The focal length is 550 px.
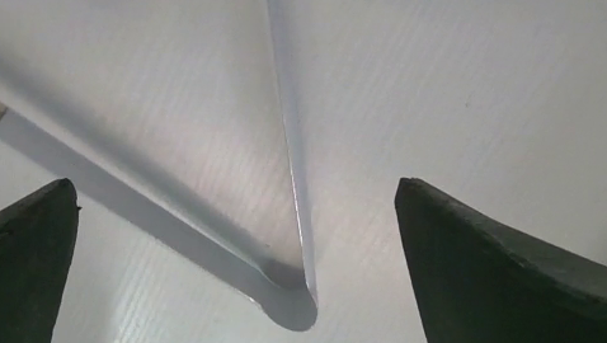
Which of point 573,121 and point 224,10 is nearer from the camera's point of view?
point 224,10

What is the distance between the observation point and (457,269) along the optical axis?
115 mm

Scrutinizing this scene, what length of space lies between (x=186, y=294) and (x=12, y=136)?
0.10m

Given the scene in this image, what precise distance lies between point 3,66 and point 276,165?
11.1 centimetres

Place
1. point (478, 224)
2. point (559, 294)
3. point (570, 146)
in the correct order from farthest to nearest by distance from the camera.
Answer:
point (570, 146)
point (478, 224)
point (559, 294)

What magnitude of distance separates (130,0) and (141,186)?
7.6cm

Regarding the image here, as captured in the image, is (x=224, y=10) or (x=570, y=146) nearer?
(x=224, y=10)

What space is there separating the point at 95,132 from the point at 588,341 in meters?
0.18

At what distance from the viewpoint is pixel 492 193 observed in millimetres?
236

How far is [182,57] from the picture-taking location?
0.20 meters

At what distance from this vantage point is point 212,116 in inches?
8.17

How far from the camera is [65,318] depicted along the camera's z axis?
24.8 cm

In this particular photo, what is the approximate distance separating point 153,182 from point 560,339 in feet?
0.56

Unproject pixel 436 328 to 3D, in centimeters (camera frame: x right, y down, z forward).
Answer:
(2.9, 3.5, 12.9)

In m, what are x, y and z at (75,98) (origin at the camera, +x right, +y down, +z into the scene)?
(-0.087, -0.028, 0.199)

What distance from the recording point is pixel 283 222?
9.21 inches

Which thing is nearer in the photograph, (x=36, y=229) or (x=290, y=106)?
(x=36, y=229)

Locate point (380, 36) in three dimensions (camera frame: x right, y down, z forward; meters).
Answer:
(0.027, -0.049, 0.199)

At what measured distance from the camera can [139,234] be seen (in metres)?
0.23

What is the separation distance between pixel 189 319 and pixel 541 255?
0.623 feet

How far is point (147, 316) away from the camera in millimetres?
252

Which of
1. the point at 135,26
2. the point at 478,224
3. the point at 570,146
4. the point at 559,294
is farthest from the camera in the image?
the point at 570,146

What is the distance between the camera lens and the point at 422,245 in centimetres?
13.5
